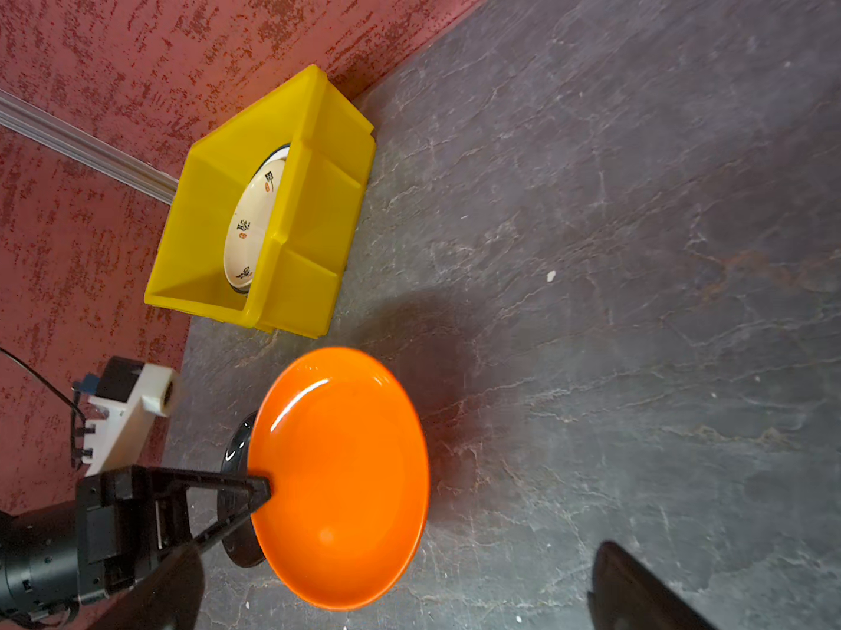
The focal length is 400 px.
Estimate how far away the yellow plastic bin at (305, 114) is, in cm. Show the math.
Actual size ≈ 24.1 cm
Opposite edges: (233, 323), (299, 73)
Size in the image = √((299 - 233)² + (323 - 73)²) = 259 px
Distance from the camera = focal length · actual size / size in the image = 400 · 24.1 / 259 = 37.2 cm
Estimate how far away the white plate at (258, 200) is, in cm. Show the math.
Actual size ≈ 15.8 cm
Opposite edges: (231, 286), (267, 158)
Size in the image = √((267 - 231)² + (286 - 158)²) = 133 px
Distance from the camera = focal length · actual size / size in the image = 400 · 15.8 / 133 = 47.5 cm
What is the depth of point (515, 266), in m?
0.292
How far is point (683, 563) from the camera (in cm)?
19.1
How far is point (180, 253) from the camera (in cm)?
62.3
